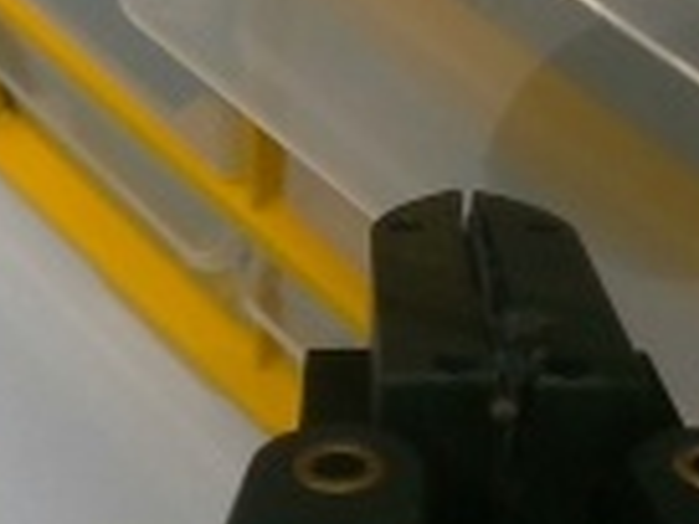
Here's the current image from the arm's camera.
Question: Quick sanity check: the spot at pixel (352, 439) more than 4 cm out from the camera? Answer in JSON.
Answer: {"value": true}

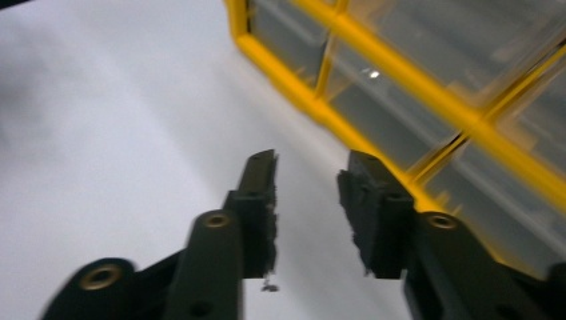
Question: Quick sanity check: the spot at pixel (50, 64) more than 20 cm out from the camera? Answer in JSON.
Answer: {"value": true}

